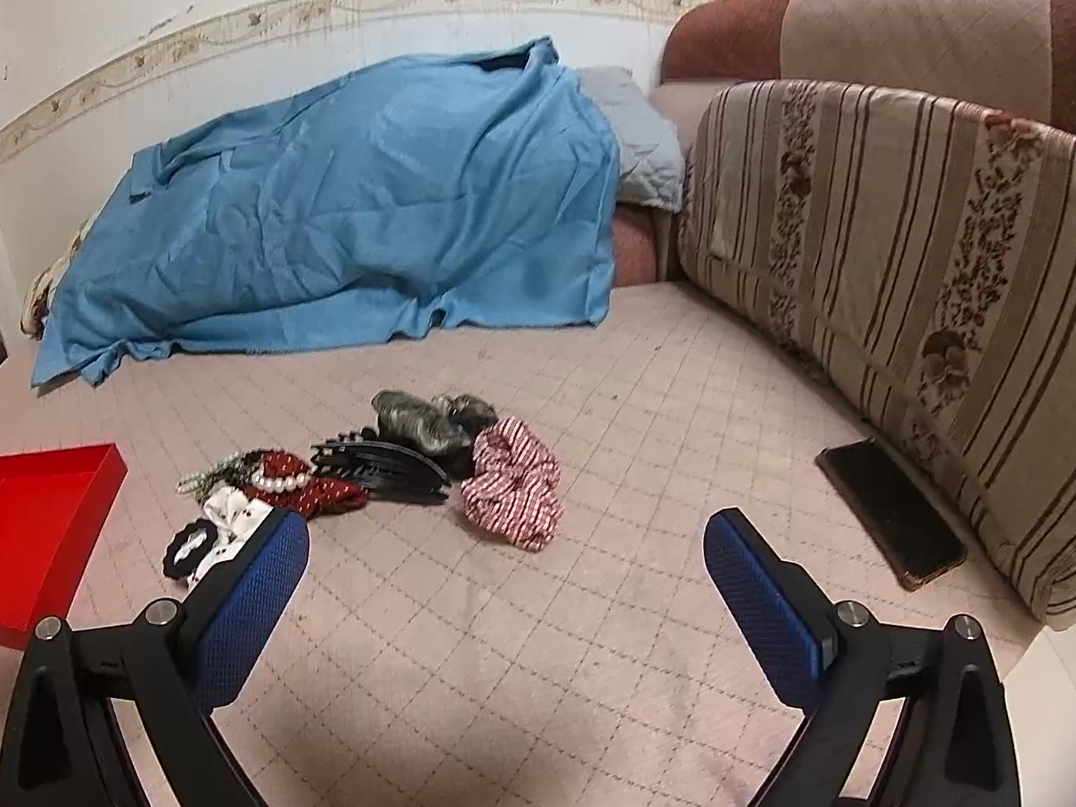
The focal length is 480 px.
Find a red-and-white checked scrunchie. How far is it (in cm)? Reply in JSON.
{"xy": [509, 496], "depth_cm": 30.4}
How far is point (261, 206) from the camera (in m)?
0.559
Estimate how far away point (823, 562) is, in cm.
25.6
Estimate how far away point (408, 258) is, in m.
0.602
